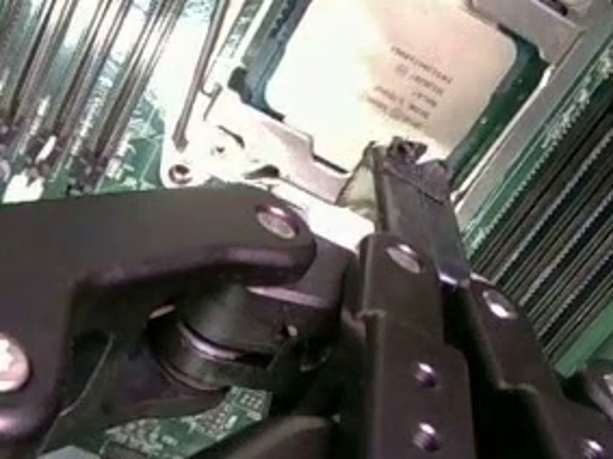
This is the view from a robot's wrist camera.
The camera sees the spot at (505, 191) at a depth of 20 centimetres.
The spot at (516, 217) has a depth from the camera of 20 centimetres.
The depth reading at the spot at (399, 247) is 12 centimetres.
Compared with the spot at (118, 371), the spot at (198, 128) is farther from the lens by 9 centimetres.
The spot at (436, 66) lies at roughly 18 centimetres from the camera.
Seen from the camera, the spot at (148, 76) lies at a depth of 19 centimetres.
